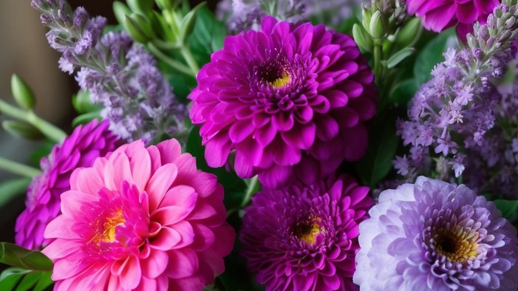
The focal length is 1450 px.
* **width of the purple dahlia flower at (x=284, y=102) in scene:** 0.101 metres
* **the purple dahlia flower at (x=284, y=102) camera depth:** 0.789 metres
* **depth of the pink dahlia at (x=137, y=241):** 0.772 metres
